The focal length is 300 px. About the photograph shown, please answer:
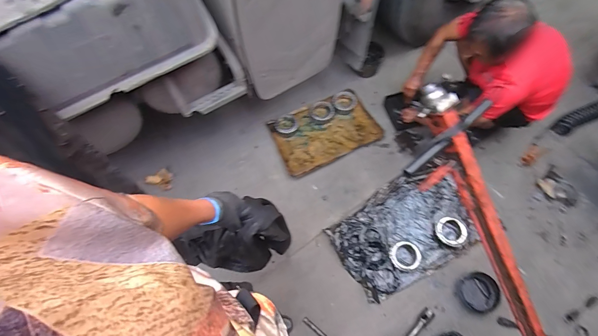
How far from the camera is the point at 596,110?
158.0 centimetres

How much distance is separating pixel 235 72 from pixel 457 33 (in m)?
1.01

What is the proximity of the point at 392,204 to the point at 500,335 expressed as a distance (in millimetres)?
676

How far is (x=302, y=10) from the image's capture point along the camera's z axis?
1036mm

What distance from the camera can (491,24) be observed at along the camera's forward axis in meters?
1.02

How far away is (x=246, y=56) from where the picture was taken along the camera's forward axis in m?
1.08

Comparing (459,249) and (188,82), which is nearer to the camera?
(188,82)

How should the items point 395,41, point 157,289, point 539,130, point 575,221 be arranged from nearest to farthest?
point 157,289, point 575,221, point 539,130, point 395,41

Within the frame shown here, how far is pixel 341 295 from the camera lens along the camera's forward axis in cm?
132.1

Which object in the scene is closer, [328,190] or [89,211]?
[89,211]

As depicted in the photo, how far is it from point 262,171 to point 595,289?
63.05 inches

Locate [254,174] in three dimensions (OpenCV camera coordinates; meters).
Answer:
(-0.238, 0.034, 1.594)

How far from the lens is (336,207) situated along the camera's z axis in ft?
4.91

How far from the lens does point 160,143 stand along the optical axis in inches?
65.27

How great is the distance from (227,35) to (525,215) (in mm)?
1538

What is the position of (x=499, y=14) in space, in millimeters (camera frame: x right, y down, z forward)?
(664, -508, 989)

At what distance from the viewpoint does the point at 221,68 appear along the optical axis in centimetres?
118.5

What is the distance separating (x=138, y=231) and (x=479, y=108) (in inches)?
28.59

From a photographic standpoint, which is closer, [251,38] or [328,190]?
[251,38]

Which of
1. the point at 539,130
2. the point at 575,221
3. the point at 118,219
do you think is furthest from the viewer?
the point at 539,130

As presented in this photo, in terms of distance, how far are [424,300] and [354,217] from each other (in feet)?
1.50

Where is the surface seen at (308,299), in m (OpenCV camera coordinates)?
(0.043, 0.583, 1.322)

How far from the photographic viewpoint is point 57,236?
18.2 centimetres
